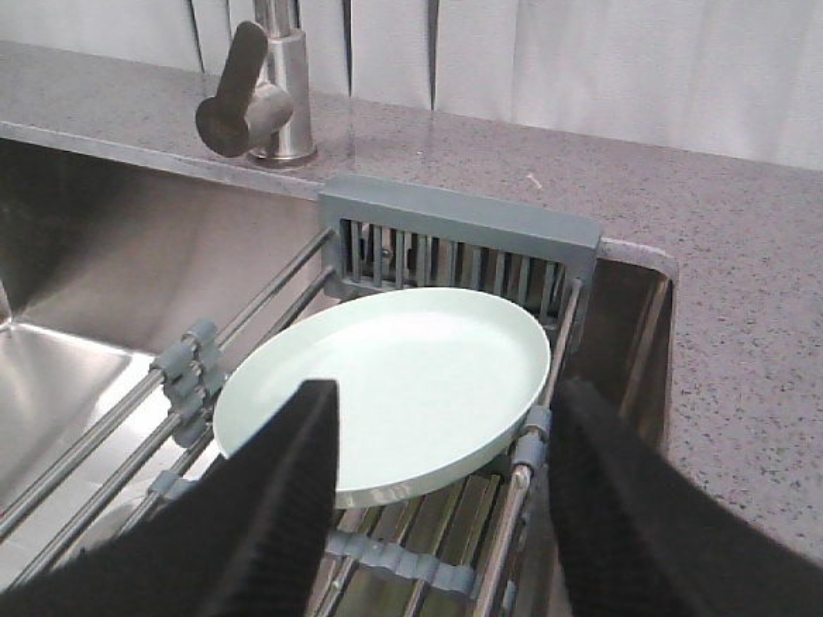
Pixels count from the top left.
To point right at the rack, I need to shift 1.8 centimeters left and 17.1 centimeters down.
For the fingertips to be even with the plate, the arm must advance 25.2 centimeters.
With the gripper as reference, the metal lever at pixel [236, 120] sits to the left.
